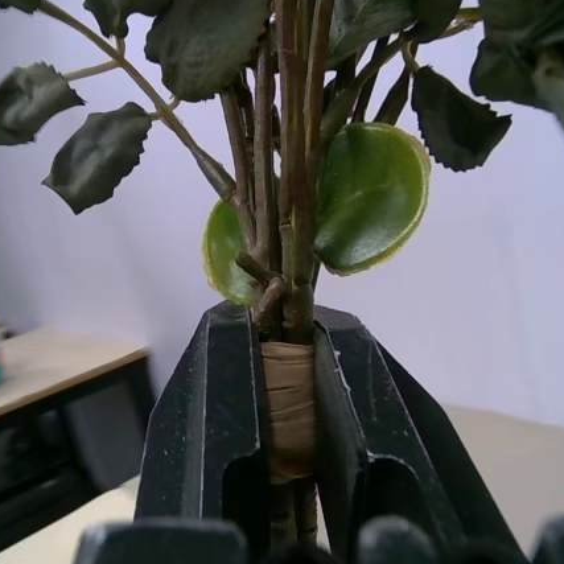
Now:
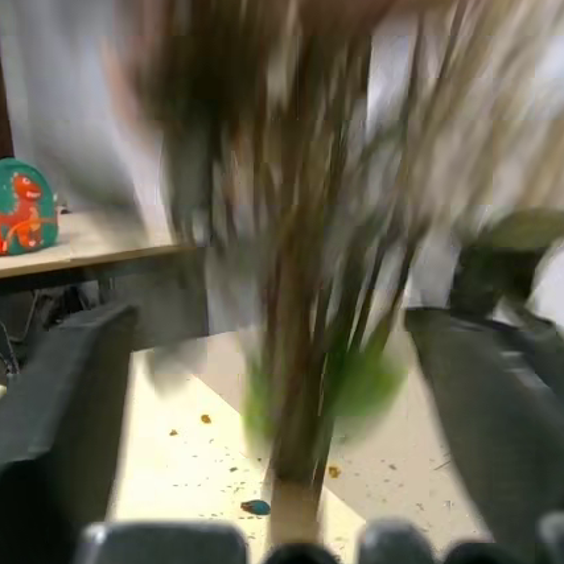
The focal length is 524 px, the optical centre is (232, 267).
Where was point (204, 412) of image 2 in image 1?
hidden
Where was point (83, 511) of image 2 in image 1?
on the gripper
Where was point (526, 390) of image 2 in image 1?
on the gripper
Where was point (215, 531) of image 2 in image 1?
on the gripper
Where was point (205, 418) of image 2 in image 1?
hidden
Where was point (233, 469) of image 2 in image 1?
out of view
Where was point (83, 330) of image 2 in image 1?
on the gripper
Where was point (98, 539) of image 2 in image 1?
on the gripper
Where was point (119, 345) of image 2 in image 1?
on the gripper
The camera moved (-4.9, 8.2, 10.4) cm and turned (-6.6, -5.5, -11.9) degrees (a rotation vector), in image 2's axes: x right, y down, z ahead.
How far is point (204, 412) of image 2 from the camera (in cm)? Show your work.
Same point in image 1: hidden, so can't triangulate
Depth ≈ 52.3 cm
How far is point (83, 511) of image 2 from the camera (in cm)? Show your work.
Same point in image 1: it moves with the camera, so can't triangulate
Depth ≈ 7.2 cm
